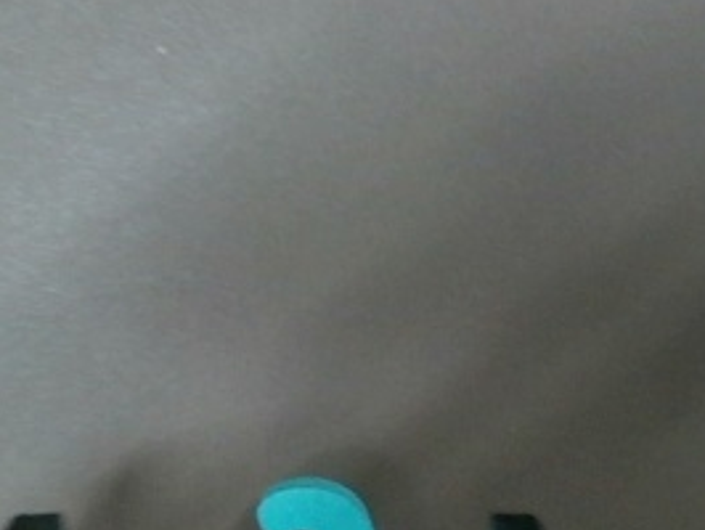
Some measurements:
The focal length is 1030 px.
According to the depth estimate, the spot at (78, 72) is eighteen centimetres from the camera.
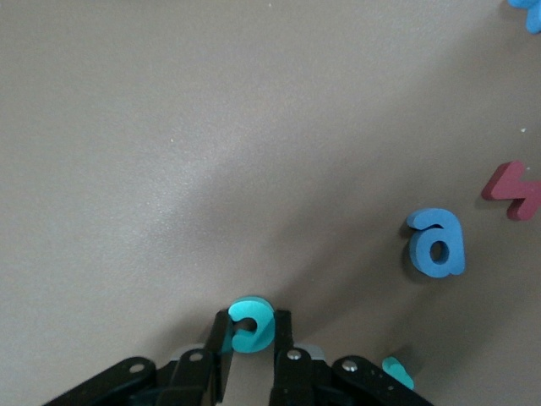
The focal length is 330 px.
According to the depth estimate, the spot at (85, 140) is fifteen centimetres from the camera.
